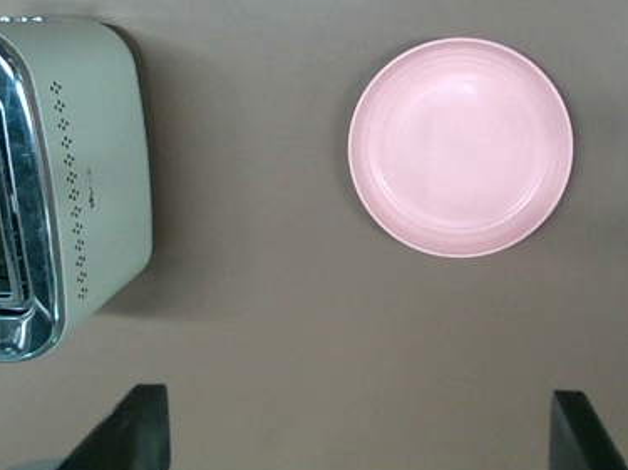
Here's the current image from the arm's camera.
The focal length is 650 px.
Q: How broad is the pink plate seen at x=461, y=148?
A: 20.1 cm
